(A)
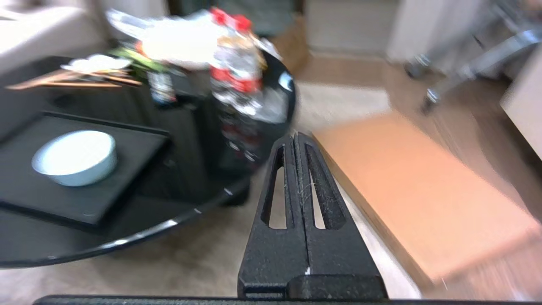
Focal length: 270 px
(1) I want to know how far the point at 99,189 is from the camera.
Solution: around 491 mm
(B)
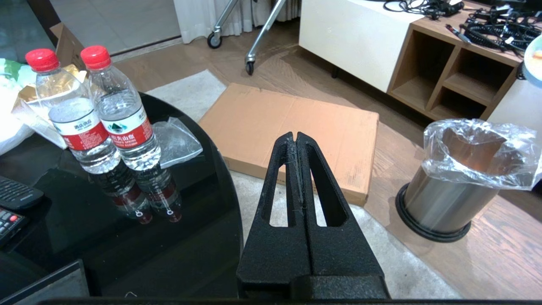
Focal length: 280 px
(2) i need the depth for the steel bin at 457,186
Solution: around 722 mm
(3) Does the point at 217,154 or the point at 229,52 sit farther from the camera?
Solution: the point at 229,52
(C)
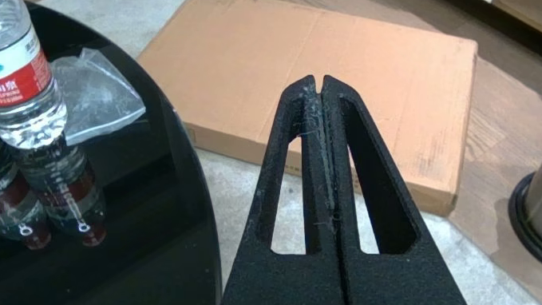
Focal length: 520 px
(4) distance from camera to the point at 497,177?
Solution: around 1042 mm
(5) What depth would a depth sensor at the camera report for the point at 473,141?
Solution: around 1110 mm
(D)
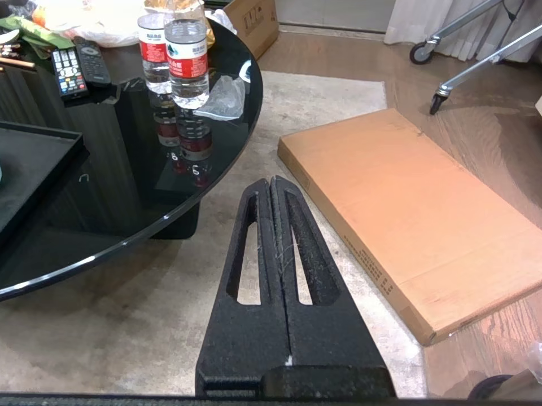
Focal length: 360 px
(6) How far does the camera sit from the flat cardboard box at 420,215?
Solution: around 1034 mm
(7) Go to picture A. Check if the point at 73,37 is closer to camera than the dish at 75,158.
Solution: no
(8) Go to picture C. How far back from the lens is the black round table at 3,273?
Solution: around 410 mm
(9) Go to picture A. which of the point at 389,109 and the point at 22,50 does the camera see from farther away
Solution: the point at 389,109
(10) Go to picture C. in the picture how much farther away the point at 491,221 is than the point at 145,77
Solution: around 414 mm
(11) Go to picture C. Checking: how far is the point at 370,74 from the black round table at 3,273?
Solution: around 877 mm
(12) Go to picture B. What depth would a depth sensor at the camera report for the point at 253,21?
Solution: around 2095 mm
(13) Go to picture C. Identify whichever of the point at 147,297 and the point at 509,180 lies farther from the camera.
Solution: the point at 509,180
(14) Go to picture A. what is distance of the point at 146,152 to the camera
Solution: around 563 mm
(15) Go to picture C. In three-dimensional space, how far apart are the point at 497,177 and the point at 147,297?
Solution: around 841 mm
